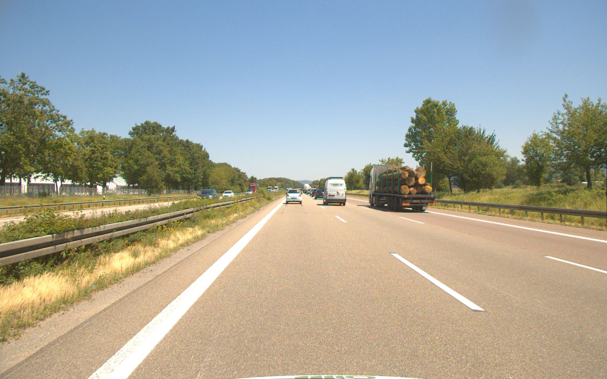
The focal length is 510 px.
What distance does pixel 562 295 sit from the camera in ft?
25.2

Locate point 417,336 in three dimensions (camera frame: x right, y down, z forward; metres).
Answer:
(1.14, 1.51, 5.36)

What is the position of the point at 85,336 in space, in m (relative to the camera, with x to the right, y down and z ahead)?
(-2.32, 1.49, 5.30)

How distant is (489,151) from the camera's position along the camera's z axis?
2144 inches

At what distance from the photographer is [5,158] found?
2846 inches

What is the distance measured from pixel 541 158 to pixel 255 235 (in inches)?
1092

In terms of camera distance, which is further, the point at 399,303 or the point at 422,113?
the point at 422,113

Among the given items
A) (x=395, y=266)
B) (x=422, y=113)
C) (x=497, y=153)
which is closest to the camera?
(x=395, y=266)

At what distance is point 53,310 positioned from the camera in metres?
6.29

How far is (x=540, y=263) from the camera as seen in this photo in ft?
36.3

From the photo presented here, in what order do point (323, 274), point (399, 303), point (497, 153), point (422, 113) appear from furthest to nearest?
point (422, 113)
point (497, 153)
point (323, 274)
point (399, 303)

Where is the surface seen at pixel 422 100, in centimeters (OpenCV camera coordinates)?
(1639, -1182, 7342)

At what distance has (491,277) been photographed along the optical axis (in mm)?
9191

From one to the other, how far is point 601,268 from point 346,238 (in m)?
7.44

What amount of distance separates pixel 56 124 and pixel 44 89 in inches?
194

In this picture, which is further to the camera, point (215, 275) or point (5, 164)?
point (5, 164)

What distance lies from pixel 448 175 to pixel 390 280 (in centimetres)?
5893

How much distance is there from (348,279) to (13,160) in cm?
7088

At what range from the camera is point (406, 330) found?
5586 mm

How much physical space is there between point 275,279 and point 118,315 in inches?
123

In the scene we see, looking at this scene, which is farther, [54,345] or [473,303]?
[473,303]

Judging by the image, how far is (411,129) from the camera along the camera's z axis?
74250 mm

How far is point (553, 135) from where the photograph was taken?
3670 centimetres
